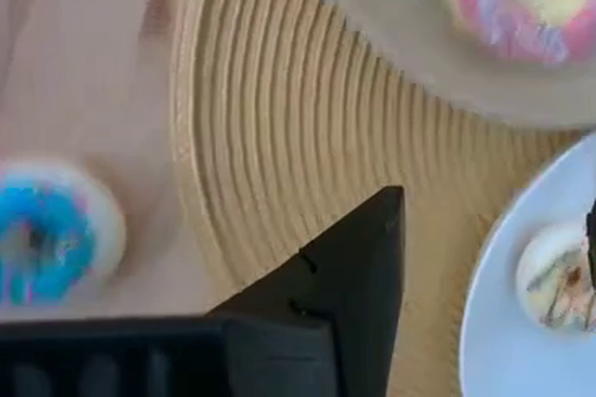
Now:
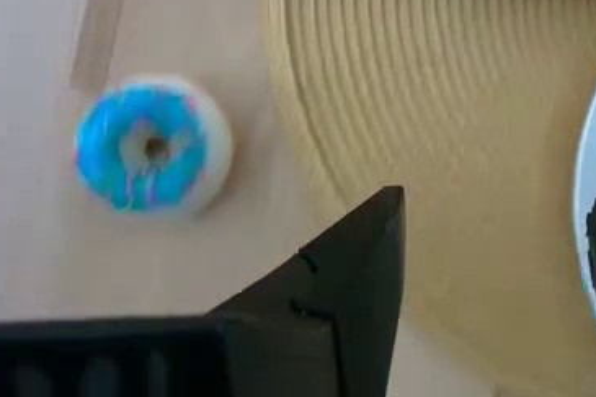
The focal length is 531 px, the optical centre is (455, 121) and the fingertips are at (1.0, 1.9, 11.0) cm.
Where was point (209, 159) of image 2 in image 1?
[99, 253]
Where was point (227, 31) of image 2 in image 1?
[127, 114]
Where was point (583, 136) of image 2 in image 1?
[484, 257]
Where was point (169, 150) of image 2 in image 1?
[53, 247]
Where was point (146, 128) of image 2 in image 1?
[26, 228]
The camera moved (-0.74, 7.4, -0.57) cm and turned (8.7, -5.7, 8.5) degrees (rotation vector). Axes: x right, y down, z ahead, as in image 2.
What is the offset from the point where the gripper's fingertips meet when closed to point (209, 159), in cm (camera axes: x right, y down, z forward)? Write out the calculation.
Match in image 1: (99, 253)
Lens distortion: small
Corrected for the turn = (99, 253) rotated by (-8.7, 5.7, -8.5) degrees = (182, 380)
Parallax in y = 380 - 159 = 221 px
Pixels from centre = 380 - 121 = 259 px
Depth = (focal length * move down - pixels from centre * move ahead) / parallax = (531 * 7.4 - 259 * (-0.57)) / 221 = (3929.4 - (-147.63)) / 221 = 4077.03 / 221 = 18.4 cm
Right of the camera = (x - centre x) * depth / focal length = (209 - 455) * 18.4 / 531 = -8.5 cm
Down from the camera = (y - centre y) * depth / focal length = (159 - 121) * 18.4 / 531 = 1.3 cm
From the fingertips = (right, down, depth) - fingertips = (-8.5, 1.3, 18.4) - (1.0, 1.9, 11.0) = (-9.5, -0.6, 7.4) cm
Between the fingers? no
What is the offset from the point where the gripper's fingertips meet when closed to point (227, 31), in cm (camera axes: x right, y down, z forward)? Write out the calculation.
Match in image 1: (127, 114)
Lens distortion: small
Corrected for the turn = (127, 114) rotated by (-8.7, 5.7, -8.5) degrees = (200, 236)
Parallax in y = 236 - 31 = 205 px
Pixels from centre = 236 - 121 = 115 px
Depth = (focal length * move down - pixels from centre * move ahead) / parallax = (531 * 7.4 - 115 * (-0.57)) / 205 = (3929.4 - (-65.55)) / 205 = 3994.95 / 205 = 19.5 cm
Right of the camera = (x - centre x) * depth / focal length = (227 - 455) * 19.5 / 531 = -8.4 cm
Down from the camera = (y - centre y) * depth / focal length = (31 - 121) * 19.5 / 531 = -3.3 cm
From the fingertips = (right, down, depth) - fingertips = (-8.4, -3.3, 19.5) - (1.0, 1.9, 11.0) = (-9.4, -5.2, 8.5) cm
Between the fingers? no
